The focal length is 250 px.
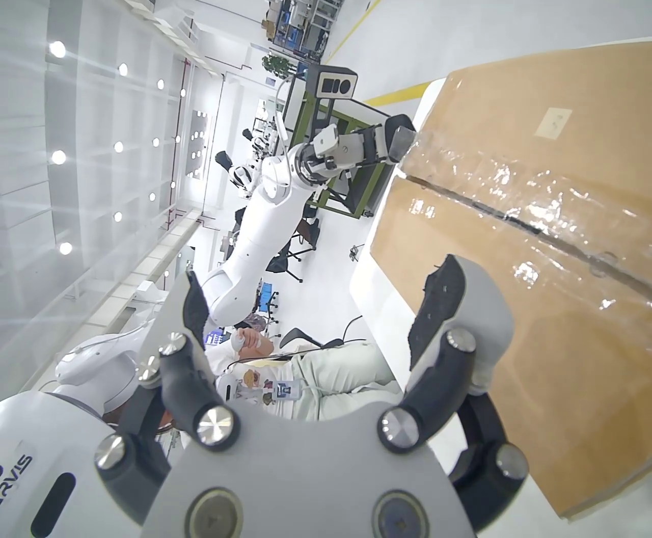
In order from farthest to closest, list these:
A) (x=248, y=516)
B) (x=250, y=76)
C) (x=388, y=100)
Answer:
(x=250, y=76) → (x=388, y=100) → (x=248, y=516)

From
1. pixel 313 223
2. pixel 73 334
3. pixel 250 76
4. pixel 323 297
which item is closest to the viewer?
pixel 323 297

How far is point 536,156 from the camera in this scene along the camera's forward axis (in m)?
0.15

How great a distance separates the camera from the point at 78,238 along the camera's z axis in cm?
430.4

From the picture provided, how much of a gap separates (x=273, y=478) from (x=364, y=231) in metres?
2.01

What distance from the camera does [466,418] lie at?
0.238 feet

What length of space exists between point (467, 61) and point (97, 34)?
5.76 m

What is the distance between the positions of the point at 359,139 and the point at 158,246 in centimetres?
704.9

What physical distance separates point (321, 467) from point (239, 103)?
7314 mm

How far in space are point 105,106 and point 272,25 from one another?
3729 mm

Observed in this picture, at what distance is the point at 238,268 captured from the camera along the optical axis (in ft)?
1.55

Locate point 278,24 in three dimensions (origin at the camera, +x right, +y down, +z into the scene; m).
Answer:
(-0.758, -5.004, 4.786)

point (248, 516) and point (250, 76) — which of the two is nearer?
point (248, 516)

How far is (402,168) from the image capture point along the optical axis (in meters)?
0.32

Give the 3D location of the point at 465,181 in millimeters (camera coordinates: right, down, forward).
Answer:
(135, -71, 209)

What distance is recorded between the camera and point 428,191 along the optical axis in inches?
10.02

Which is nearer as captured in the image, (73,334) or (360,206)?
(360,206)

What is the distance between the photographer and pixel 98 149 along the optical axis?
4.26 meters

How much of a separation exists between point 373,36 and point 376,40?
183mm

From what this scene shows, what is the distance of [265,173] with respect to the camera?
437 millimetres

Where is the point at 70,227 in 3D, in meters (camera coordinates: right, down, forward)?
(-4.369, -0.588, 4.110)

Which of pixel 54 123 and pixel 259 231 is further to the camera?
pixel 54 123

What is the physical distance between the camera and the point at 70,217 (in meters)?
4.06
